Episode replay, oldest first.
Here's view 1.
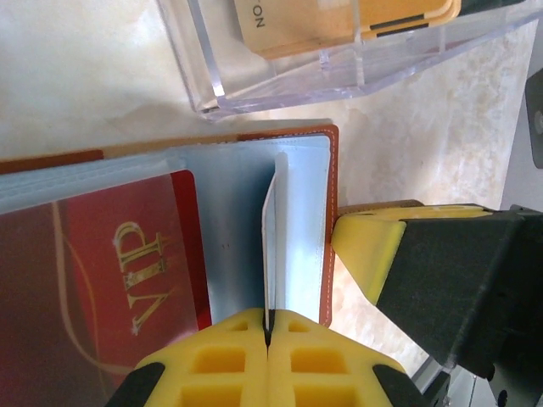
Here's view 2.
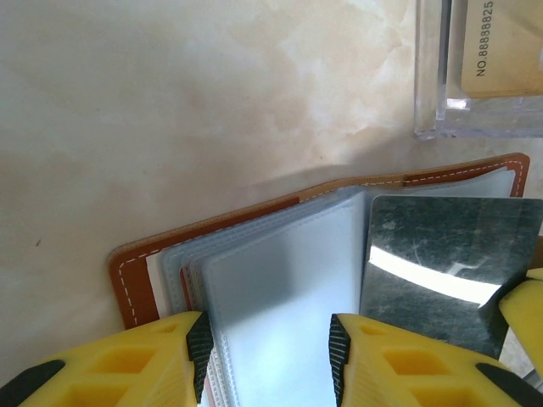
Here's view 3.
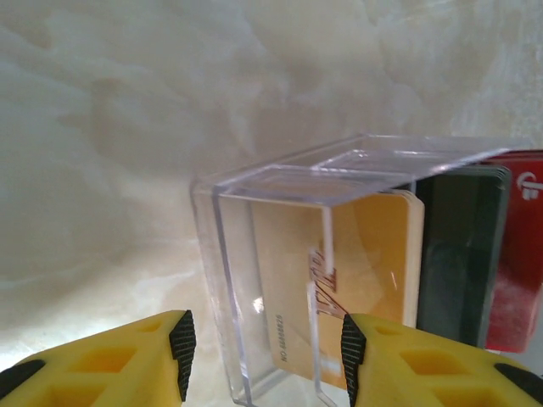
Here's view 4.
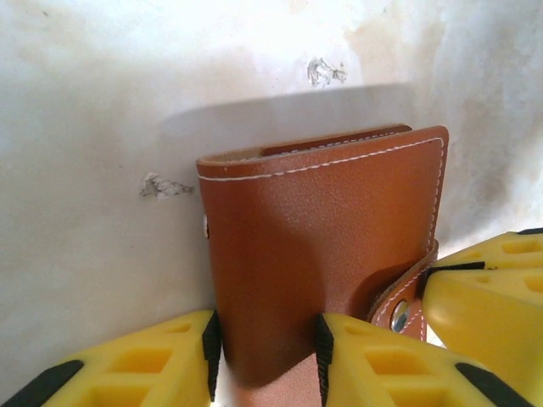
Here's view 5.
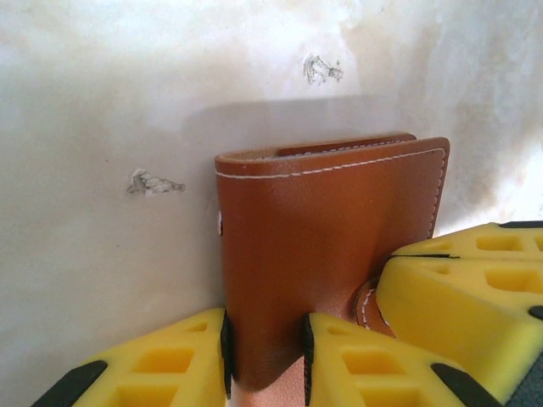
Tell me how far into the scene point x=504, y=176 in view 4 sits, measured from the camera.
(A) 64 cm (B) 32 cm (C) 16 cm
C
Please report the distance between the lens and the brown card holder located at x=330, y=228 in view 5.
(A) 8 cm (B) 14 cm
A
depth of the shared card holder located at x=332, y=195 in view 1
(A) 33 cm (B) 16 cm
B
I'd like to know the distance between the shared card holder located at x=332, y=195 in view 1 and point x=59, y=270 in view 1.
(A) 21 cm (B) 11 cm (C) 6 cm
B
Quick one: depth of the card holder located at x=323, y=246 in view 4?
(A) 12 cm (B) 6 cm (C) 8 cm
C
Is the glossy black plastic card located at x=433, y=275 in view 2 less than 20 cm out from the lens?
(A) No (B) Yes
B
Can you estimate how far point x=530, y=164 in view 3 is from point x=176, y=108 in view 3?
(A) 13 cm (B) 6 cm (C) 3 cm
A
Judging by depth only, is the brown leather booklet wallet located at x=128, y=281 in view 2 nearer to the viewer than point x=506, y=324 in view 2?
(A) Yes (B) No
A
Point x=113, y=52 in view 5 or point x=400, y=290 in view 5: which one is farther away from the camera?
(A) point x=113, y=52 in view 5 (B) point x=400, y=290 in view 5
B
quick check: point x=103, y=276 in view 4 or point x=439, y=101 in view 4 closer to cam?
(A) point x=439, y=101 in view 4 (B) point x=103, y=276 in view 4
B
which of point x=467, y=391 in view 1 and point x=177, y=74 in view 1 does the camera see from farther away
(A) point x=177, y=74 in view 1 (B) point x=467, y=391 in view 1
B
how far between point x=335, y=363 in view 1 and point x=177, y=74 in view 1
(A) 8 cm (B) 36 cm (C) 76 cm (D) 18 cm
A
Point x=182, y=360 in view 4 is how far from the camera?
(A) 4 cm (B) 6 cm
B
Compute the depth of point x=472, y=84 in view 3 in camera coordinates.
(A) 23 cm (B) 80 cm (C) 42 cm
A
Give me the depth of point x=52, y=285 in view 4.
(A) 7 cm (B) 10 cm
A
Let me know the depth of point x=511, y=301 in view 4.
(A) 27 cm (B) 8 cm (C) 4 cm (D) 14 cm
B
